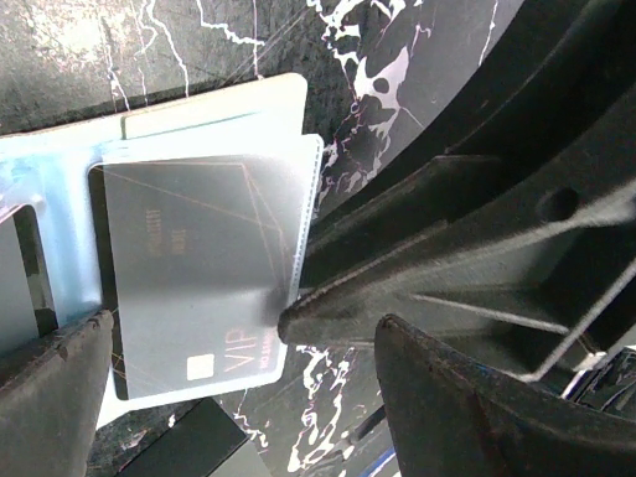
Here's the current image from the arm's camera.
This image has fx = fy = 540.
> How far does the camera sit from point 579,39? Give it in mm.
150 mm
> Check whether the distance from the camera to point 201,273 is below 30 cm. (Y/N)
Y
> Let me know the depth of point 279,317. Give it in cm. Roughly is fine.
16 cm
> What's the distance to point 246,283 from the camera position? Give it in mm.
152 mm
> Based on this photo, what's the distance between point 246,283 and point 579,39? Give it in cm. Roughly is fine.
11 cm
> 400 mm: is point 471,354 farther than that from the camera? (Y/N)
N
